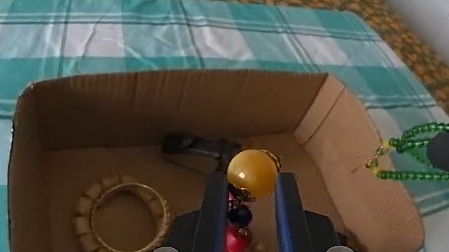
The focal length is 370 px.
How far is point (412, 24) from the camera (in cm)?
225.2
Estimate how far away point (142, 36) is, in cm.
48.0
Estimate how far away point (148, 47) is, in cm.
46.6
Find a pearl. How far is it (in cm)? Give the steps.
Position in the image: (253, 170)
Edges: (243, 189), (264, 152)
Size in the image = sqrt((264 - 243)^2 + (189 - 152)^2) = 43 px
Real size ≈ 1.4 cm
Distance from the camera = focal length * real size / size in the image = 370 * 1.4 / 43 = 12.0 cm
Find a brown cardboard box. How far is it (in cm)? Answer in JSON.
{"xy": [83, 129], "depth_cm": 30.2}
